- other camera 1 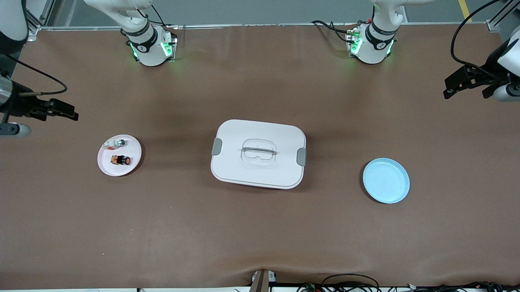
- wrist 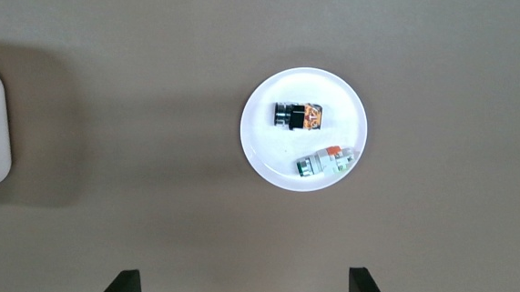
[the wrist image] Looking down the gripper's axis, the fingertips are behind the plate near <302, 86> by 0.363 meters.
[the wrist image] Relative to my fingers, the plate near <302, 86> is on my right.
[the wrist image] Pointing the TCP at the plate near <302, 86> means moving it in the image up.
